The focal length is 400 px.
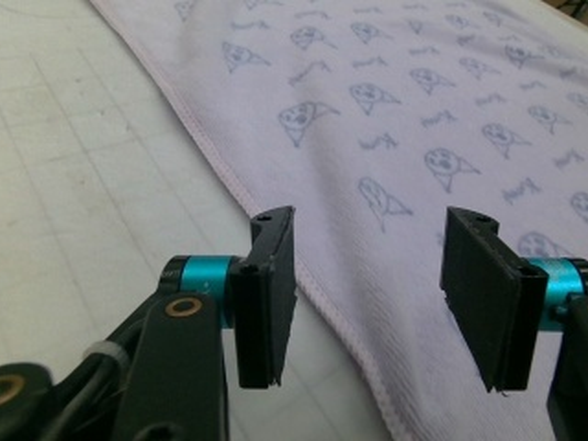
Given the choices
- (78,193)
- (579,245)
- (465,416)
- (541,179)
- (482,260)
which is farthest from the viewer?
(541,179)

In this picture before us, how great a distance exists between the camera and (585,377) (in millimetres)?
57

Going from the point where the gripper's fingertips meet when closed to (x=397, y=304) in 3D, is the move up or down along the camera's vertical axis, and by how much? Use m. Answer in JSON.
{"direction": "down", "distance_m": 0.022}

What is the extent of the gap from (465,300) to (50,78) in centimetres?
19.4

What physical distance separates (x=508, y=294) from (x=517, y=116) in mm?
216

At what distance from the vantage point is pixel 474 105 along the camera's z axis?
24.0 cm

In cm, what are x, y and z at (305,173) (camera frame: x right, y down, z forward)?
(0.6, -2.0, 17.4)

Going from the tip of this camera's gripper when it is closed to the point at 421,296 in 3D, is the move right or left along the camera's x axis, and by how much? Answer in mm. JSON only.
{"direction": "right", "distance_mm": 27}

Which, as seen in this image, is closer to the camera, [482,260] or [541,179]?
[482,260]

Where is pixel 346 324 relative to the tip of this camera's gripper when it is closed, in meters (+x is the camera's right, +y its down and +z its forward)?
(-0.003, 0.027, 0.018)

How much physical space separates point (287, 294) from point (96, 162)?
10.8 cm

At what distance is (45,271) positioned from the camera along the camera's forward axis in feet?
0.417

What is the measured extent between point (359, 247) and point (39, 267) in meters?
0.105

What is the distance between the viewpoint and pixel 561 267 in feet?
0.241

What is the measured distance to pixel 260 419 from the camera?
0.108 m

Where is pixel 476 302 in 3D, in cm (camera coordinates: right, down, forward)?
(3.9, 1.7, 8.1)

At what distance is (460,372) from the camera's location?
0.126 m

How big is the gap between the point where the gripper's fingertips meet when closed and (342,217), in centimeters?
5.0

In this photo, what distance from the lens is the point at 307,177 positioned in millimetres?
173

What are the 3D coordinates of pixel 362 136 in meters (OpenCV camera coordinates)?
(0.035, -0.042, 0.198)

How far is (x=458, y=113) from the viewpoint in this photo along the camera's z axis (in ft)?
0.757

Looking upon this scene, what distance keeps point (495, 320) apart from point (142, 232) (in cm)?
11.4

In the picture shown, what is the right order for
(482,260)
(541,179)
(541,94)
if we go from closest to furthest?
1. (482,260)
2. (541,179)
3. (541,94)

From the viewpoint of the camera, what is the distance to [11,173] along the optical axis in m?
0.149

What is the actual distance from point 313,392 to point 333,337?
19 millimetres

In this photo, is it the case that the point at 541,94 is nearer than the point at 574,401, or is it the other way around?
the point at 574,401

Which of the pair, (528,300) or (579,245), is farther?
(579,245)
